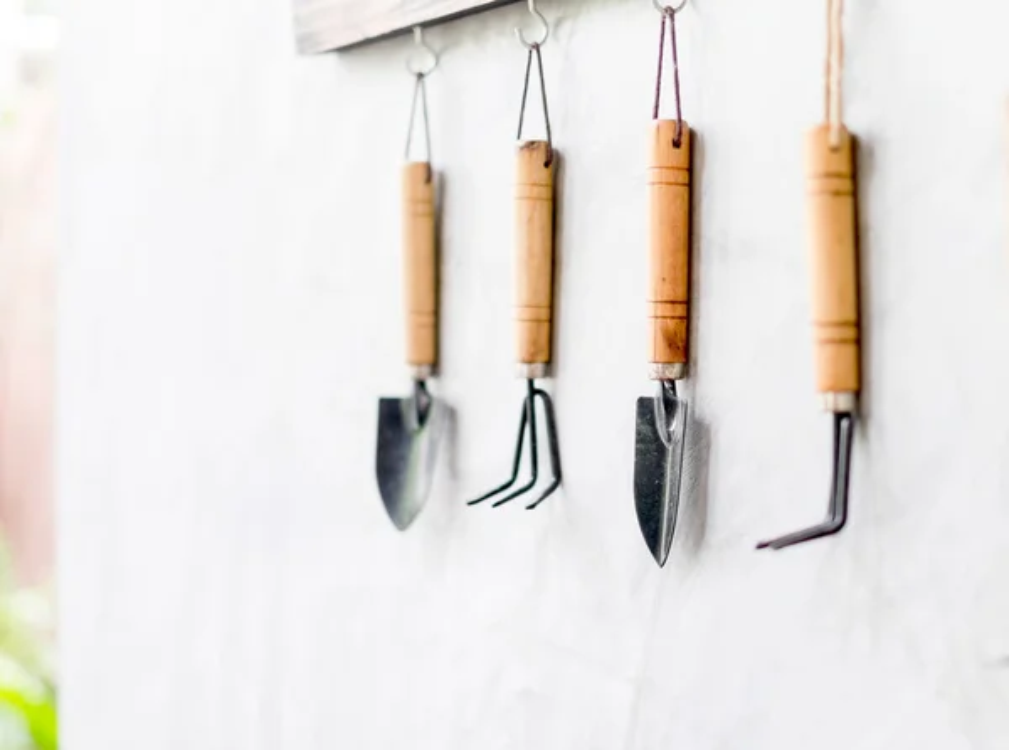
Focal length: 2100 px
grip width for the wooden handle at pixel 833,259: 2 centimetres.
the wooden handle at pixel 833,259 long side: 12 centimetres.
the large metal trowel at pixel 665,338 maximum length: 21 centimetres.
farther from viewpoint the wooden handle at pixel 833,259 vs the wire hanging loop at pixel 544,95: The wire hanging loop.
longest extent of the wire hanging loop at pixel 544,95: 6 centimetres.
